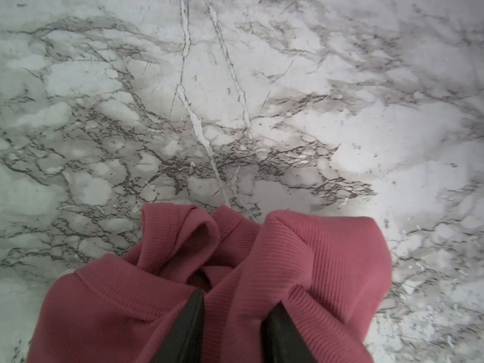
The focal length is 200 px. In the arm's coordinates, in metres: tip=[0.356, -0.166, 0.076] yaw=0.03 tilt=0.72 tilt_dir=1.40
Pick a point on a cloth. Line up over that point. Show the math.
Cloth: pixel (311, 262)
Spot straight below the gripper: (231, 304)
Offset right in the picture ≈ 0.037 m
Offset up in the picture ≈ 0.018 m
Picture right, in the arm's axes = (cos(yaw), sin(yaw)) = (cos(0.03), sin(0.03)) = (1.000, 0.030)
Picture up, in the arm's axes = (-sin(yaw), cos(yaw)) = (-0.030, 1.000)
Move = offset right × picture right + offset up × picture up = 0.037 × (1.000, 0.030) + 0.018 × (-0.030, 1.000) = (0.036, 0.019) m
Target = tip + move = (0.356, -0.166) + (0.036, 0.019) = (0.392, -0.147) m
Length of the move = √(0.036² + 0.019²) = 0.041 m
Already lined up (within 0.02 m)? 0.041 ≥ 0.02, so no
